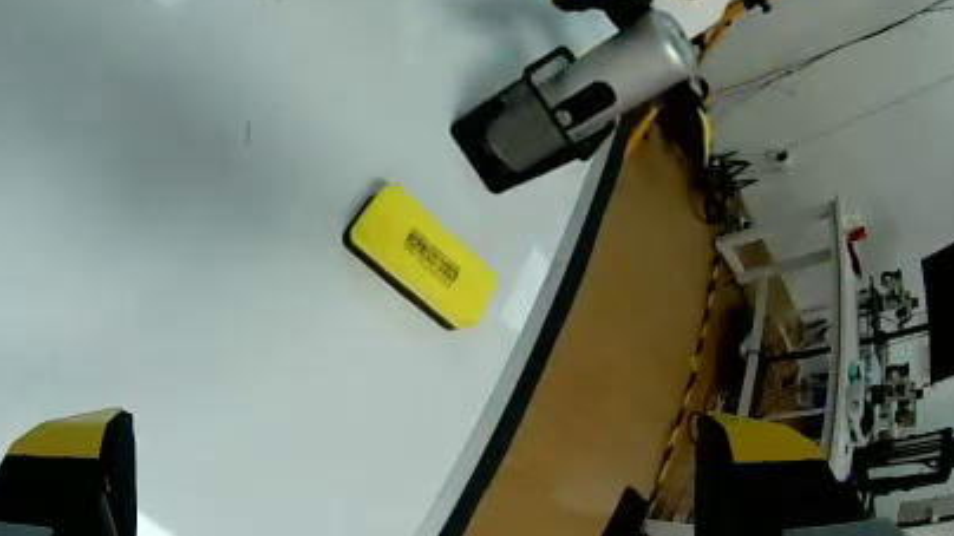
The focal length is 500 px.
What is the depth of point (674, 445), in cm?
166.1
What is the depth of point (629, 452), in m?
1.509
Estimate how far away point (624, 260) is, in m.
1.755
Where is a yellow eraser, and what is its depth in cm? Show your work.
Position in the image: (395, 237)
Edges: (363, 207), (482, 315)
Apparent size = √((482 - 363)² + (315 - 207)²) = 161 px
Physical size ≈ 11.3 cm
Distance = focal length × physical size / apparent size = 500 × 11.3 / 161 = 35.1 cm
